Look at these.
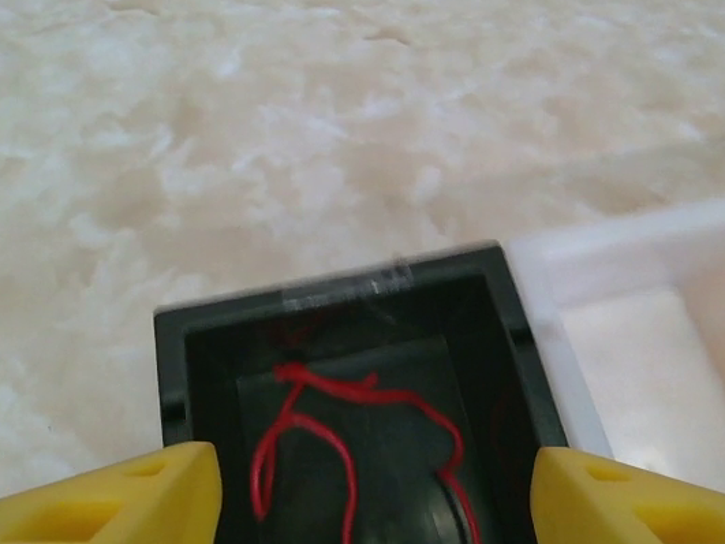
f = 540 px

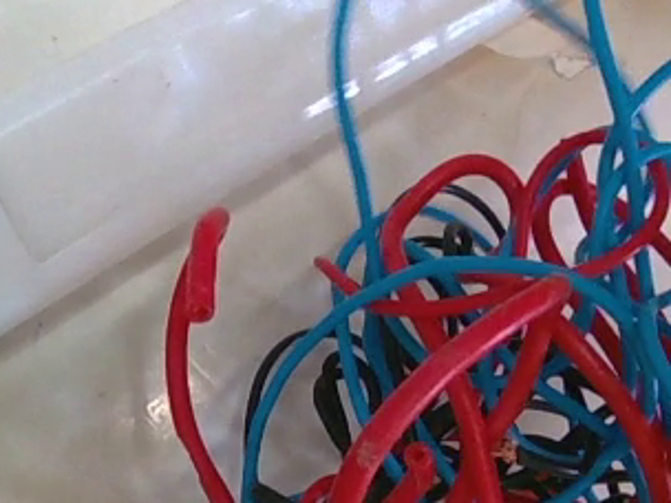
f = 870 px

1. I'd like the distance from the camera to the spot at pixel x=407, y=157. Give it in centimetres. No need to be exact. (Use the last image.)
The spot at pixel x=407, y=157 has a depth from the camera of 17 cm.
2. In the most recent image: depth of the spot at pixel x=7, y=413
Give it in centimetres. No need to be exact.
Along the camera's viewing axis, the spot at pixel x=7, y=413 is 14 cm out.
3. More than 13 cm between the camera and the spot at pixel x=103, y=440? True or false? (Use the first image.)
true
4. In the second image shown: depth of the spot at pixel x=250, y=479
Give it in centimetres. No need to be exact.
The camera's distance to the spot at pixel x=250, y=479 comes out to 13 cm.
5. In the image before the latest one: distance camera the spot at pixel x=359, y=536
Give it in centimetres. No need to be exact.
Measured from the camera, the spot at pixel x=359, y=536 is 22 cm away.
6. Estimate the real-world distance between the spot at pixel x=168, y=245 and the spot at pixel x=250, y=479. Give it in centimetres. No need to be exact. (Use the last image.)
The estimated distance from the spot at pixel x=250, y=479 to the spot at pixel x=168, y=245 is 4 cm.
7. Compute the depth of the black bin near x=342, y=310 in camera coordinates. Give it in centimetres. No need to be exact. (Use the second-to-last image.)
Measured from the camera, the black bin near x=342, y=310 is 19 cm away.
